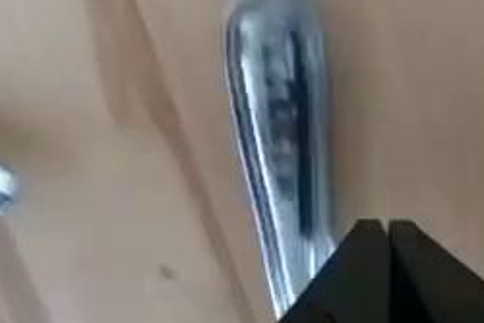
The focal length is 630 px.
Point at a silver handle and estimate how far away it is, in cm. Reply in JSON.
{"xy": [273, 35], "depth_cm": 11.2}
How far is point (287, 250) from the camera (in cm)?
12.2
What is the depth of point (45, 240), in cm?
13.6
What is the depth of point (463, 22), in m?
0.111
